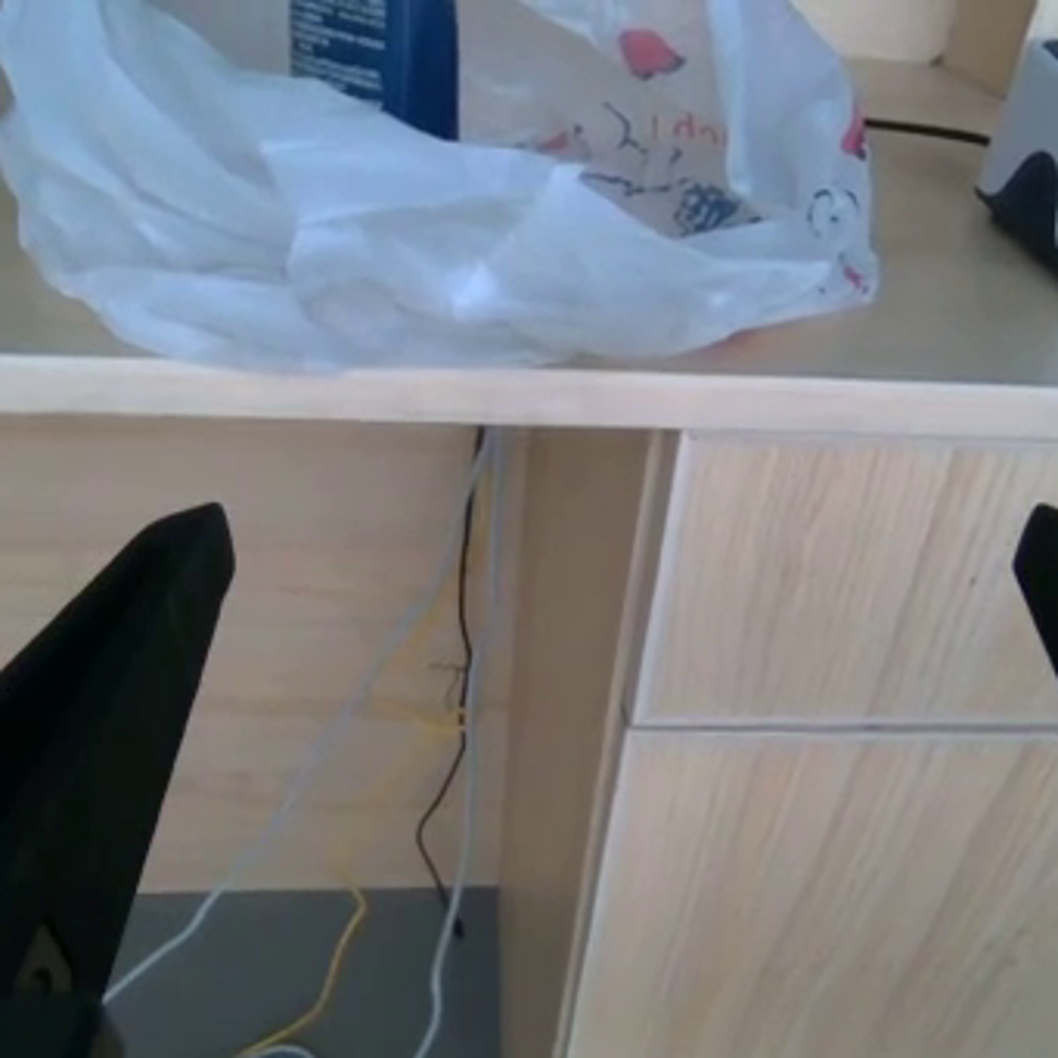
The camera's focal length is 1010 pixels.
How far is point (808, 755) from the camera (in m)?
0.39
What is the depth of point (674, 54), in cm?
39.6
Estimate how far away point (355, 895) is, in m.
1.15
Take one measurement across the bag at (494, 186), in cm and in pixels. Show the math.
True size ~ 29.1 cm
Opposite edges: (10, 186), (873, 186)
Apparent size = 873 - 10 = 863 px
